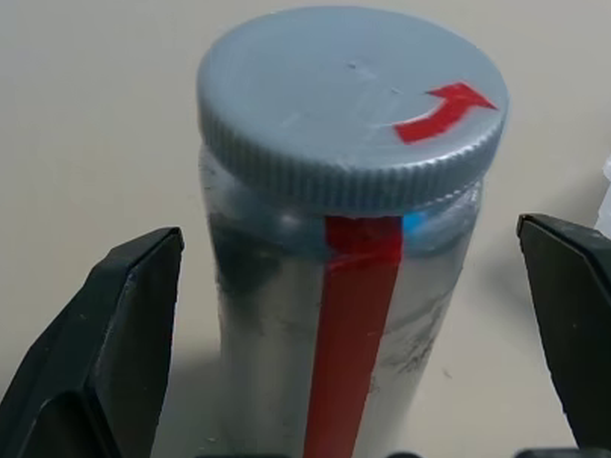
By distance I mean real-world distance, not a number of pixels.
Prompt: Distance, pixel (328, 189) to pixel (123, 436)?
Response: 4.6 centimeters

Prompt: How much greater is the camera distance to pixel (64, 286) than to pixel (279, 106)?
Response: 10.3 centimeters

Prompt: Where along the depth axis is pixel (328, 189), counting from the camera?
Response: 8.6 centimeters

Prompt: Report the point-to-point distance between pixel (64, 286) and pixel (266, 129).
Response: 13.4 centimeters

